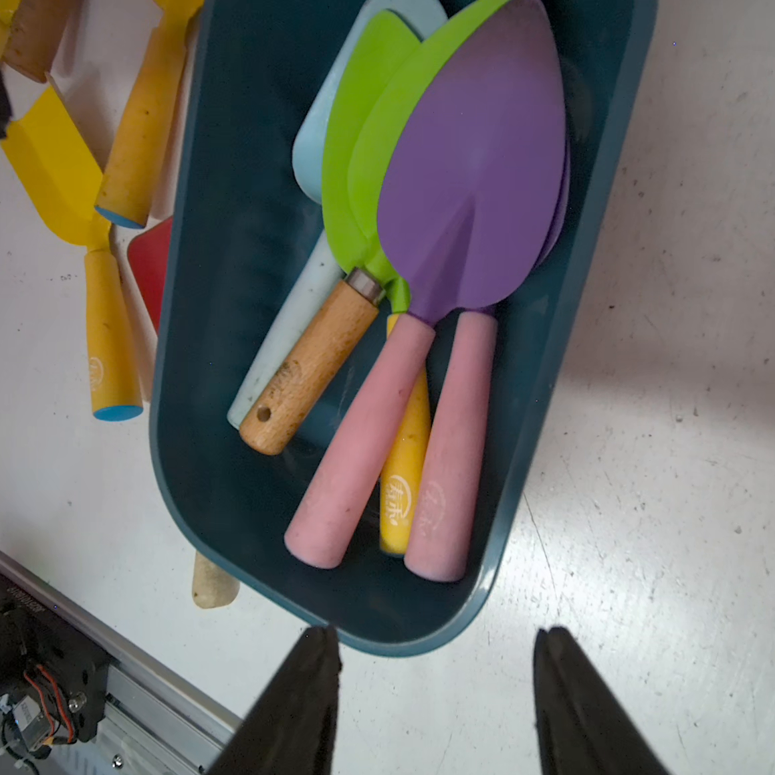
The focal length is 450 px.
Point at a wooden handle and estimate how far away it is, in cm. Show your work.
Pixel: (348, 313)
Edges: (253, 448), (361, 294)
Size in the image = sqrt((361 - 253)^2 + (448 - 294)^2) = 188 px
Physical size ≈ 8.1 cm
Distance from the camera = focal length * physical size / size in the image = 450 * 8.1 / 188 = 19.4 cm
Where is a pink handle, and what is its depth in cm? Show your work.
Pixel: (334, 501)
Edges: (337, 430), (388, 452)
Size in the image = sqrt((388 - 337)^2 + (452 - 430)^2) = 56 px
Physical size ≈ 2.3 cm
Distance from the camera = focal length * physical size / size in the image = 450 * 2.3 / 56 = 18.5 cm
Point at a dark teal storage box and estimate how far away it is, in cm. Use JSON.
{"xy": [245, 230], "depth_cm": 21.0}
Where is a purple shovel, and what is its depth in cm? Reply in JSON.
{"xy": [477, 163], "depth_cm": 17.2}
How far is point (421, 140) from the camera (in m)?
0.17
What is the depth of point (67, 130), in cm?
28.5
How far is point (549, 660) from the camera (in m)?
0.08
